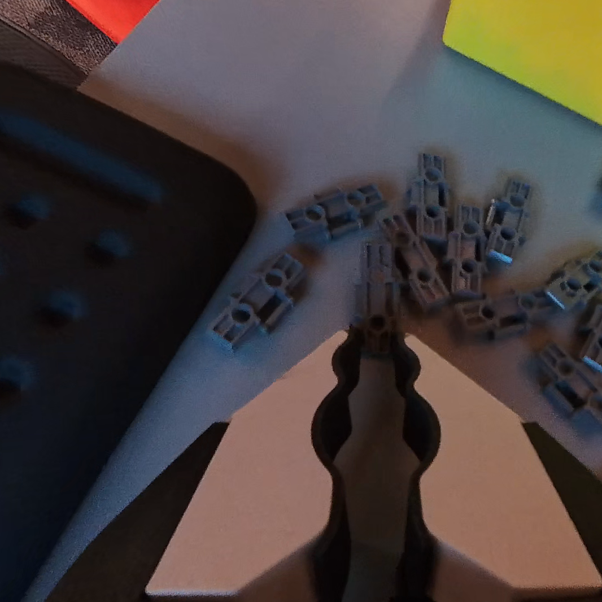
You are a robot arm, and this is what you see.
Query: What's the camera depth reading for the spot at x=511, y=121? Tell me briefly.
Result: I'd say 0.200 metres.
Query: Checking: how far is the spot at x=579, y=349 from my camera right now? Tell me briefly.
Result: Its depth is about 0.153 metres.
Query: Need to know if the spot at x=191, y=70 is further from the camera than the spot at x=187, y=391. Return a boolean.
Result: True
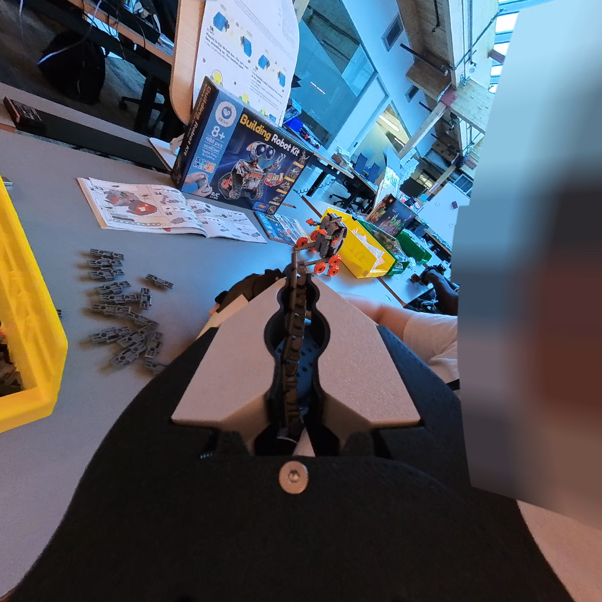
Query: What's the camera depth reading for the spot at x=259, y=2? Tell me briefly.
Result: I'd say 0.555 metres.
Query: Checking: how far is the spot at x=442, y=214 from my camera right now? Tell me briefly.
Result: Its depth is about 3.793 metres.
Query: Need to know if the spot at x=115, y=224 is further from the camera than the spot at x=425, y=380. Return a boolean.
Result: True
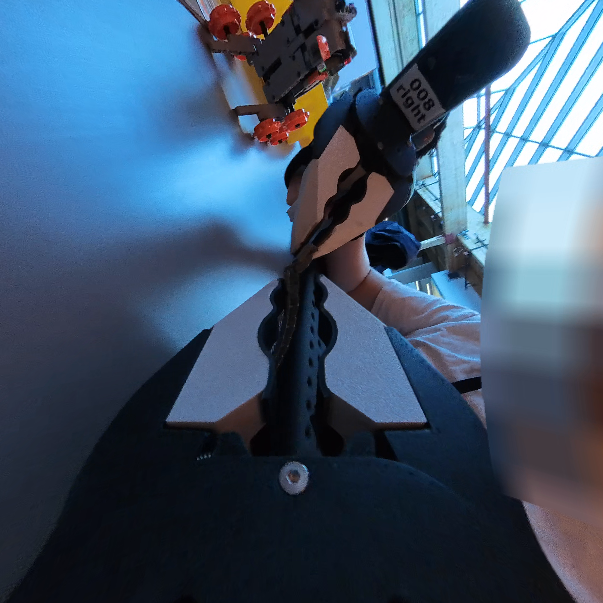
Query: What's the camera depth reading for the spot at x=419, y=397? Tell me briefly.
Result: I'd say 0.070 metres.
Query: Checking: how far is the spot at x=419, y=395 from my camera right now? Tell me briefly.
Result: Its depth is about 0.070 metres.
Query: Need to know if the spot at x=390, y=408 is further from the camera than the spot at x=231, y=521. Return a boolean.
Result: True
